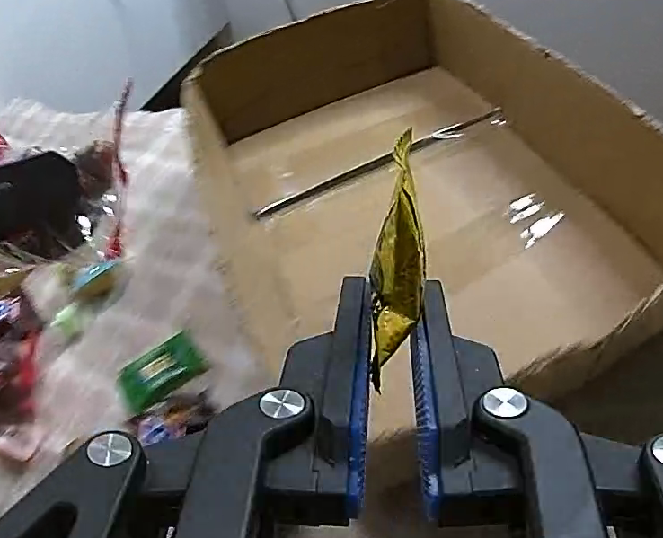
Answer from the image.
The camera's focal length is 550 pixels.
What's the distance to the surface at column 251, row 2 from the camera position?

around 752 mm

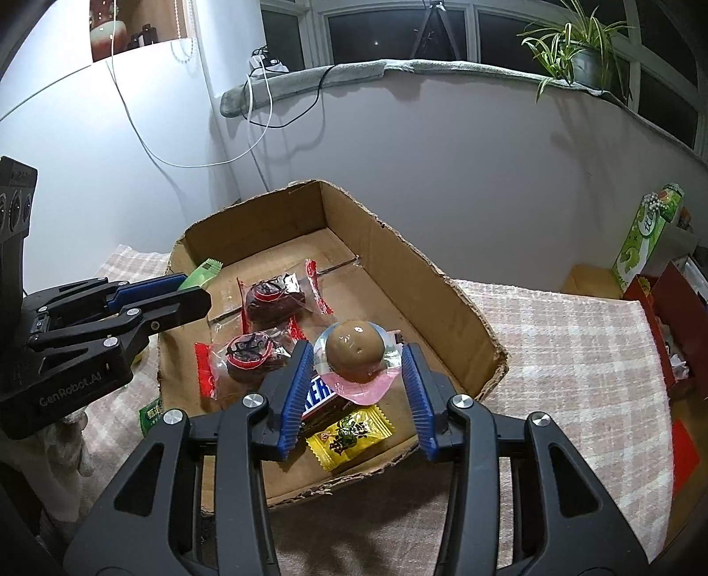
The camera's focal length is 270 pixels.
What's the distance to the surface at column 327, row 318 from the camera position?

around 209 mm

